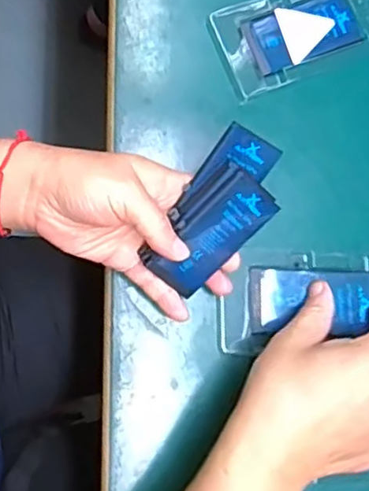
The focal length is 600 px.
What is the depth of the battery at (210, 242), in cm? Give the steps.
Opposite edges: (161, 280), (263, 187)
True span ≈ 8.9 cm
Span in pixels = sqrt((263 - 161)^2 + (280 - 187)^2) = 138 px
Depth = focal length * true span / span in pixels = 600 * 8.9 / 138 = 38.7 cm
